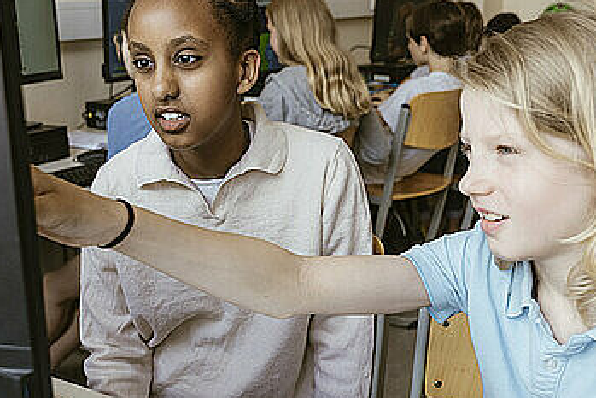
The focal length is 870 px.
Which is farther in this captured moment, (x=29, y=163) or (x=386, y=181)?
(x=386, y=181)

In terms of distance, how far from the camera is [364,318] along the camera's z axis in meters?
1.30

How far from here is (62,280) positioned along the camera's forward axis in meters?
2.32

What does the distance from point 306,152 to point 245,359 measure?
1.04ft

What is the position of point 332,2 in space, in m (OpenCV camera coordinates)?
(0.17, -1.00, 4.49)

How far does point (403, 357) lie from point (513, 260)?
6.23 ft

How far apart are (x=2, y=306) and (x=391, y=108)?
276 cm

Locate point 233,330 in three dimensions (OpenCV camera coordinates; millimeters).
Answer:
(-94, 191, 1260)

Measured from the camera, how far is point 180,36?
121 cm

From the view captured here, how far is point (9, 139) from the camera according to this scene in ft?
1.62

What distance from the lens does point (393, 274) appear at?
105 centimetres

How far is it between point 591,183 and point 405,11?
3616 mm

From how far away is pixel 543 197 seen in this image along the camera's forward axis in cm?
85

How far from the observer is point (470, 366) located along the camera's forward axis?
1131mm

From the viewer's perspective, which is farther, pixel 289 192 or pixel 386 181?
pixel 386 181

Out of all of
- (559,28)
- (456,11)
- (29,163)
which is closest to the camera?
(29,163)

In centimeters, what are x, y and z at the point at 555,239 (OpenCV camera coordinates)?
(26, 4, 87)

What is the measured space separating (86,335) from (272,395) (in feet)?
0.94

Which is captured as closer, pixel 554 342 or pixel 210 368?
pixel 554 342

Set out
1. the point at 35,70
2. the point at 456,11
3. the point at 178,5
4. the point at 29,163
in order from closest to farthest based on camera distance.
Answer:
the point at 29,163 < the point at 178,5 < the point at 35,70 < the point at 456,11

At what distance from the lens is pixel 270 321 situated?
4.14ft

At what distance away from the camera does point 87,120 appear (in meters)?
2.92

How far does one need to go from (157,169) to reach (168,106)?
0.31 feet
